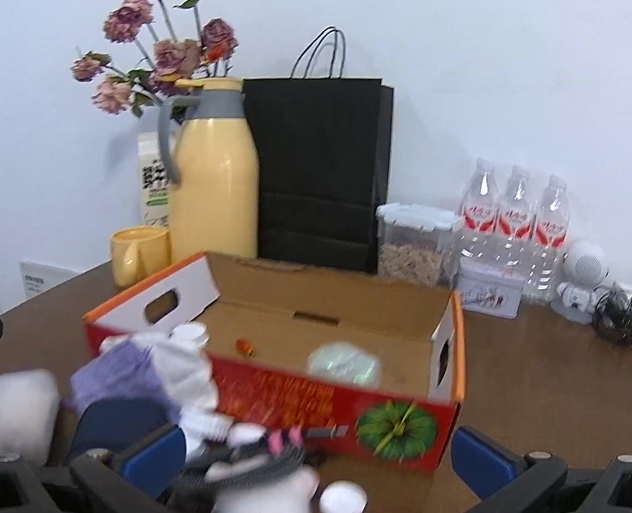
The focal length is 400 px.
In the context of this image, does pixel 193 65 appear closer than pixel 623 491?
No

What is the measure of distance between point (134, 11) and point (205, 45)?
13.4cm

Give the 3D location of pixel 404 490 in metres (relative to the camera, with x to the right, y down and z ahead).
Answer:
(0.065, 0.165, 0.254)

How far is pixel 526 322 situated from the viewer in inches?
22.02

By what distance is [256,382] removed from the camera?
285mm

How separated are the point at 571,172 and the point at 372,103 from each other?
0.357 m

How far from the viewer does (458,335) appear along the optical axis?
1.124 ft

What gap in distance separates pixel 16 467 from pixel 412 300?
17.53 inches

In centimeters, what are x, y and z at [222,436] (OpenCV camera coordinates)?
(-6.9, 13.0, 27.3)

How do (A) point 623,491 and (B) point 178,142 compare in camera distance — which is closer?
(A) point 623,491

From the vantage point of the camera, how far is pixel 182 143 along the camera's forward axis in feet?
1.824

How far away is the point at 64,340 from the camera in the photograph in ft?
1.393

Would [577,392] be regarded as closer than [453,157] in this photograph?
Yes

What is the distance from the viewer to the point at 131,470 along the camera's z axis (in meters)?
0.086

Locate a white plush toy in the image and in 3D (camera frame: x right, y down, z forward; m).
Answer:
(264, 502), at (-0.028, 0.129, 0.188)

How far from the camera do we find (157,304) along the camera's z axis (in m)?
0.437

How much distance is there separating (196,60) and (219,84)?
103 mm

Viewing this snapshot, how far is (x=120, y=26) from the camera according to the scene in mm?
592

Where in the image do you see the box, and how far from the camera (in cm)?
(297, 403), 28.1 cm
